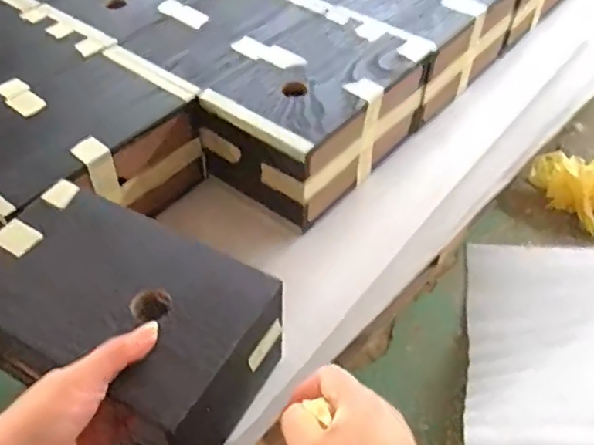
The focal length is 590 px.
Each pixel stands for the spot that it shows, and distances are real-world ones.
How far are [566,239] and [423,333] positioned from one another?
37.7cm

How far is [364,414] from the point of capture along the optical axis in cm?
32.6

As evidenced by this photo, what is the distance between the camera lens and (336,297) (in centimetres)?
54.8

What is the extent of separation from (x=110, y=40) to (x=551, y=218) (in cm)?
87.9

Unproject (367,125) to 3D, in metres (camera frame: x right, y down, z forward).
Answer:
(0.071, -0.098, 0.605)

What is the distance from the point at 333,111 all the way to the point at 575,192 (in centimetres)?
73.9

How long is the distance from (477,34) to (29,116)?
0.510 metres

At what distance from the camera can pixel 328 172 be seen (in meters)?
0.585

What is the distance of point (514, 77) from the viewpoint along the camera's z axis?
78.8 cm

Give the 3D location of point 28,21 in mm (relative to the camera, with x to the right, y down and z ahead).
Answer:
(-305, -227, 671)

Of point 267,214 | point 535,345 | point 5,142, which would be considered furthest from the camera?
point 535,345

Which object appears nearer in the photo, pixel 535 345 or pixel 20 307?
pixel 20 307

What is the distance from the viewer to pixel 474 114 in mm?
726

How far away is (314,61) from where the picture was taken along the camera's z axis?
2.044 feet

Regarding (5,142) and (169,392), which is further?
(5,142)

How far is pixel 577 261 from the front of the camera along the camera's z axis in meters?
1.003

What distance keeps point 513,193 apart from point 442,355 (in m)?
0.418

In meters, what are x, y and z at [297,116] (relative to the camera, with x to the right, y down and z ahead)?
(0.000, -0.099, 0.560)

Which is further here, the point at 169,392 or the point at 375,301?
the point at 375,301

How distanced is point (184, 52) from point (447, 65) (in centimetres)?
29.9

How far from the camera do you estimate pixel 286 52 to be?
63.2 cm

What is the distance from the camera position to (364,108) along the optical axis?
0.578 metres

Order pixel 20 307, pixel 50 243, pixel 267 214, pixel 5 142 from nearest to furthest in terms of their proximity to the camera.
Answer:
pixel 20 307 → pixel 50 243 → pixel 5 142 → pixel 267 214
